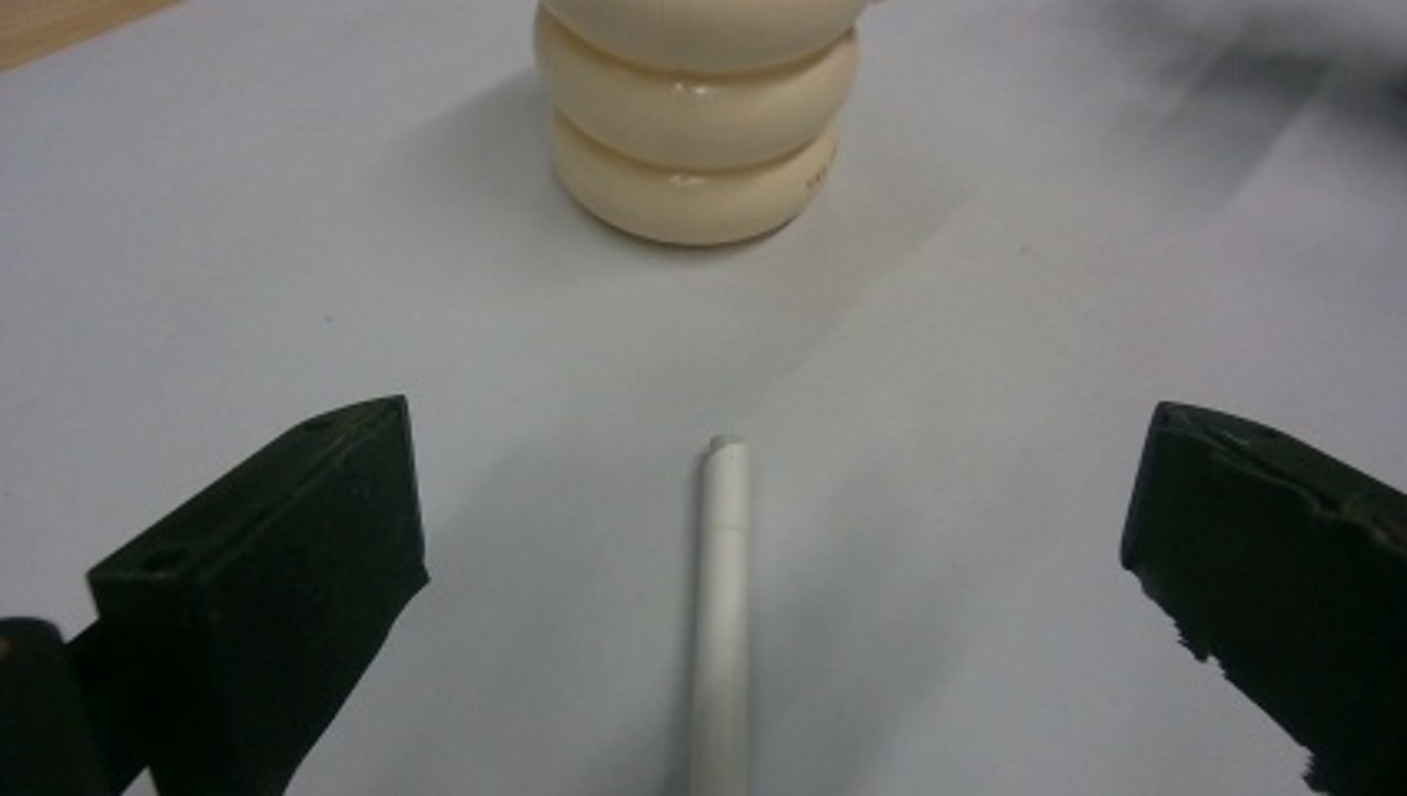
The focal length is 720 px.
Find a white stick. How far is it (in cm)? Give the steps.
Location: (718, 625)
Edge pixels: (696, 615), (749, 615)
Apparent size = 749 - 696 = 53 px
Actual size ≈ 1.3 cm
Distance from the camera = focal length · actual size / apparent size = 720 · 1.3 / 53 = 17.7 cm
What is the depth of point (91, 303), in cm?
22.8
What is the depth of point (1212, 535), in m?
0.076
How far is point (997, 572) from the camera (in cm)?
19.6
